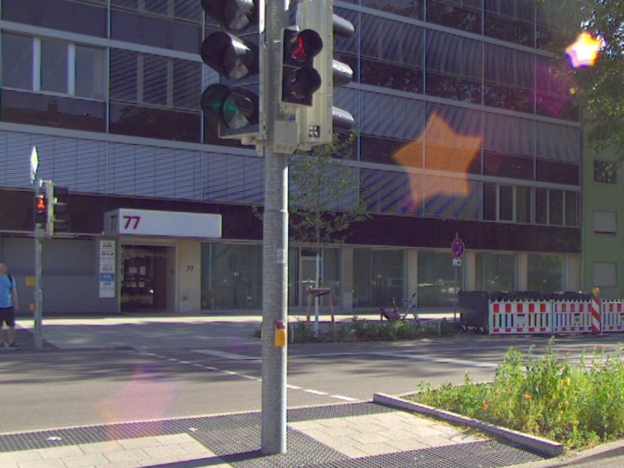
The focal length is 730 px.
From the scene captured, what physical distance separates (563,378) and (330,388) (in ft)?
10.0

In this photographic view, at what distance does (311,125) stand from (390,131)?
90.2 ft

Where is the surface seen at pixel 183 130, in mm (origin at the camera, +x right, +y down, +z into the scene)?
(-4868, -3734, 28155)

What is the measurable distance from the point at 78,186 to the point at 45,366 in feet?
48.9

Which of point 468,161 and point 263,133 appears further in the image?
point 468,161

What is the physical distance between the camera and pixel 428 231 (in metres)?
34.1

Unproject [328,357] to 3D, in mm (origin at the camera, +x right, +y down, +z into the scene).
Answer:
(288, 2129, 13073)

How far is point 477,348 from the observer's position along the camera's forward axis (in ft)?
49.4

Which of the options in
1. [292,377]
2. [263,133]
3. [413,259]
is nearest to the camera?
[263,133]

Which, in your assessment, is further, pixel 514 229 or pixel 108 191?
pixel 514 229

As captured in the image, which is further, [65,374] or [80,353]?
[80,353]

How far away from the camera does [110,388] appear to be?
9.07m

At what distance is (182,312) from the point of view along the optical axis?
2614cm

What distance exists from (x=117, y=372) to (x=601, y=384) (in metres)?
7.00

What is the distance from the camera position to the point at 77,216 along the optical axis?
85.3 feet

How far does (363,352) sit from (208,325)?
8124 millimetres

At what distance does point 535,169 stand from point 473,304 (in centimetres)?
1739

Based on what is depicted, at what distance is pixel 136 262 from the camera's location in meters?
33.0

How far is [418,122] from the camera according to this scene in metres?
33.7

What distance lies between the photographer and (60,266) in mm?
26501

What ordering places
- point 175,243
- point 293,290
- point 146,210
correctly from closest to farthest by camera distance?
point 146,210
point 175,243
point 293,290

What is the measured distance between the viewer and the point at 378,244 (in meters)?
32.9

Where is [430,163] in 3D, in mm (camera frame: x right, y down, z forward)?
(5530, -3172, 34343)
